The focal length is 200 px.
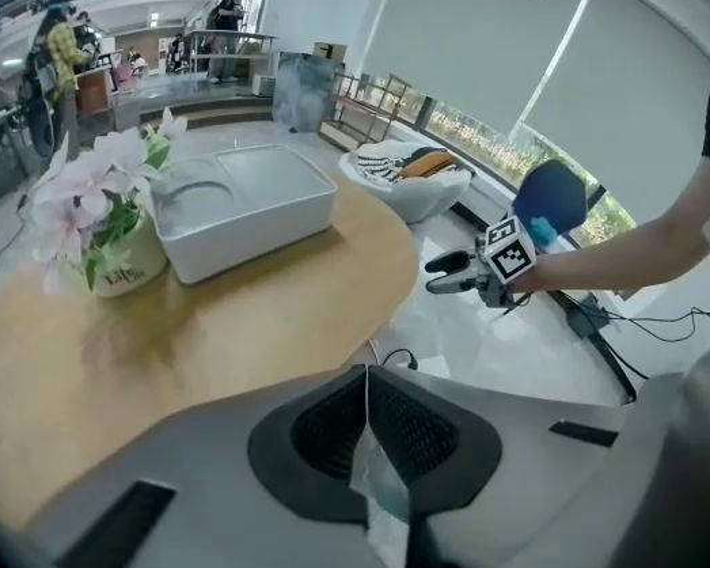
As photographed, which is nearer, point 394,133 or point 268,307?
point 268,307

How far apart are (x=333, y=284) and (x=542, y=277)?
342mm

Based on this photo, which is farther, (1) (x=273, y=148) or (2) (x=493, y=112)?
(2) (x=493, y=112)

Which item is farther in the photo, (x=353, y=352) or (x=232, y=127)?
(x=232, y=127)

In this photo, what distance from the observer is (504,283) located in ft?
0.962

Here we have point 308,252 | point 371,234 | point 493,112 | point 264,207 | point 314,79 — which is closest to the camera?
point 264,207

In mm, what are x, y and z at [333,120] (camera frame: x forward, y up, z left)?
(1895, 1825, 261)

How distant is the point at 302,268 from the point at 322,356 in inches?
5.39

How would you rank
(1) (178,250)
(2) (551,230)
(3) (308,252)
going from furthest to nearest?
(2) (551,230) → (3) (308,252) → (1) (178,250)

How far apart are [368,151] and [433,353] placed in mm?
1455

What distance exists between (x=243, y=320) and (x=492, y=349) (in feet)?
3.575

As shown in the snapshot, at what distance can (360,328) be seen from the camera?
281 millimetres

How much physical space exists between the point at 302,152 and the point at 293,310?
5.815 ft

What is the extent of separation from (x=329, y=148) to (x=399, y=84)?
0.886 meters

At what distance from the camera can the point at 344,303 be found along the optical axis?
0.971 ft

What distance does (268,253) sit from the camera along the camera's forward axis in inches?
12.11

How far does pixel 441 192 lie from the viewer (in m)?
1.029

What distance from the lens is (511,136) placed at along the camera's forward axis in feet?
3.865

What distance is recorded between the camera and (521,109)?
0.978m

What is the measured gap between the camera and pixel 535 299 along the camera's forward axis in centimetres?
125.4

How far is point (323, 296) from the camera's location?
294mm

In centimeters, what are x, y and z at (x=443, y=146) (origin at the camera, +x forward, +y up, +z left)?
(162.5, 132.1, -84.5)

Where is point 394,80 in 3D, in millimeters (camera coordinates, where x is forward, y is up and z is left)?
(1270, 1741, -324)
